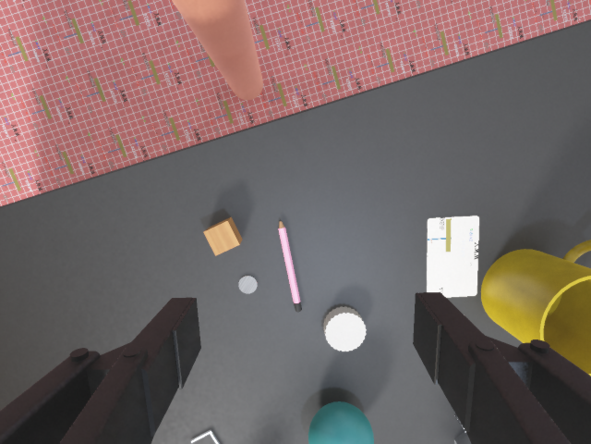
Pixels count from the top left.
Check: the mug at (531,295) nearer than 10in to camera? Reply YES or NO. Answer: NO
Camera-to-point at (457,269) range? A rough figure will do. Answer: ~16in
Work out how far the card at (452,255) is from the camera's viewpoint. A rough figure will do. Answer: ~15in
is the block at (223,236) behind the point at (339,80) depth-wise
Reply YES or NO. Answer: NO
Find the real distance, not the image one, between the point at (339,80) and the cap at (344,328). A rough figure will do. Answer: ~33in
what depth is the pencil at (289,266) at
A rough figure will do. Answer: ~15in
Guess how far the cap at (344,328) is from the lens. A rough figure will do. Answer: ~15in
